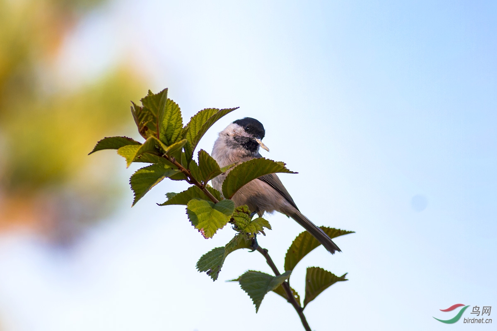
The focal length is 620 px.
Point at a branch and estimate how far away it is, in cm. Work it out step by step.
Pixel: (192, 179)
Opposite edges: (165, 155), (217, 202)
Size in the image = sqrt((217 - 165)^2 + (202 - 155)^2) = 70 px
Physical size ≈ 4.5 cm
Distance from the camera = focal length * physical size / size in the image = 620 * 4.5 / 70 = 39.9 cm
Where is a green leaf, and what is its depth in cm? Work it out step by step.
Pixel: (250, 173)
Opposite edges: (223, 185), (282, 162)
Size in the image = sqrt((282 - 223)^2 + (185 - 162)^2) = 63 px
Physical size ≈ 4.2 cm
Distance from the camera = focal length * physical size / size in the image = 620 * 4.2 / 63 = 41.3 cm
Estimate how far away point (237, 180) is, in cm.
40.8
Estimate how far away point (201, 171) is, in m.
0.401
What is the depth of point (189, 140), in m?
0.400
